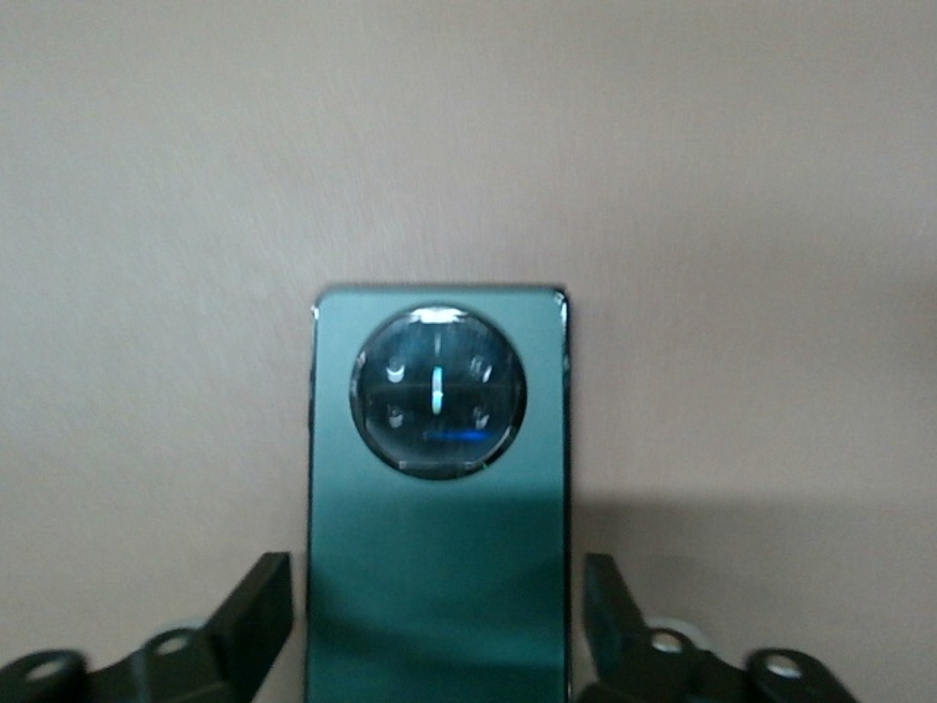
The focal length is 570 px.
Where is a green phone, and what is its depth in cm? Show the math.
Pixel: (441, 403)
Edges: (311, 494), (568, 494)
Span in the image = 568 - 311 = 257 px
Physical span ~ 6.8 cm
Distance from the camera = focal length * physical span / span in the image = 570 * 6.8 / 257 = 15.1 cm
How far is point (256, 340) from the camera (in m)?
0.168
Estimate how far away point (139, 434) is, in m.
0.167
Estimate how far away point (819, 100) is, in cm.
16.9
